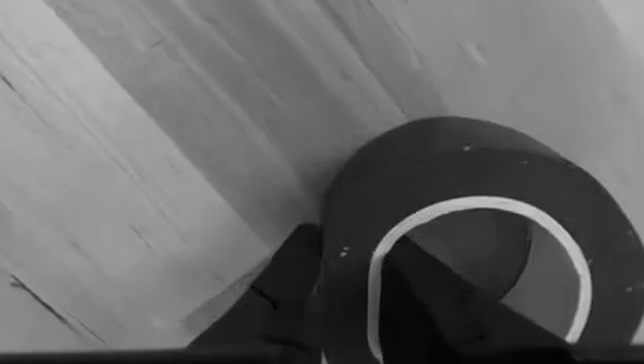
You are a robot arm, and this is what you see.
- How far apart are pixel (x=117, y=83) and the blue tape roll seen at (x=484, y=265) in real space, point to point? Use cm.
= 9.3
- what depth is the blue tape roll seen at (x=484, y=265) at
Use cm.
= 11.7
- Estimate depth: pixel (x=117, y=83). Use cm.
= 10.4
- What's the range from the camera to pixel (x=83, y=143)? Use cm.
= 10.9
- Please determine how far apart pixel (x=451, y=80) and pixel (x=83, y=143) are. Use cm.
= 8.3
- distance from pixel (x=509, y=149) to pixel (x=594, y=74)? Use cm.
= 3.1
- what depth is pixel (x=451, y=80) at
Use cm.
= 10.3
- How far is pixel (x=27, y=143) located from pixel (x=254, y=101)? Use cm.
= 5.4
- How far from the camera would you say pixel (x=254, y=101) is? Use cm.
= 10.5
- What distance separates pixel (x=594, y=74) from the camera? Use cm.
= 10.2
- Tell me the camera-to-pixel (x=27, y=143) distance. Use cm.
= 10.9
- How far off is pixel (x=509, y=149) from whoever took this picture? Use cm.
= 8.9
